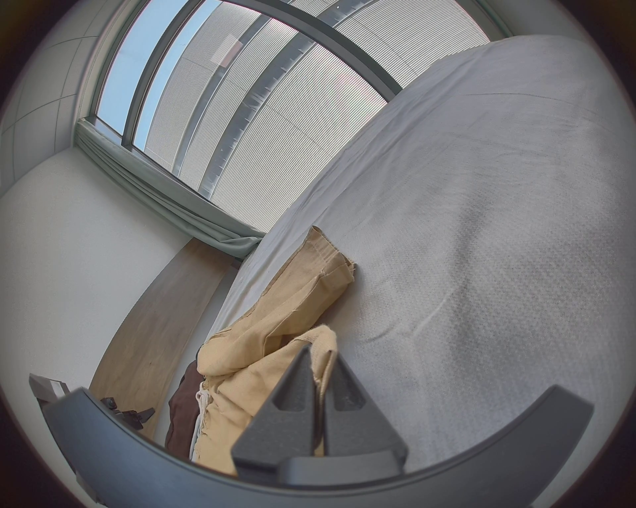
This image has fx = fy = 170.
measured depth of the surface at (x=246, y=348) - 14.2 cm.
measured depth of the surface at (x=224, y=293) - 113.7 cm.
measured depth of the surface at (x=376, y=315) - 11.9 cm.
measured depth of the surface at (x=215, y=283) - 113.7 cm.
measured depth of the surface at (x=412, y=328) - 9.1 cm.
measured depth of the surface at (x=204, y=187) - 112.1 cm.
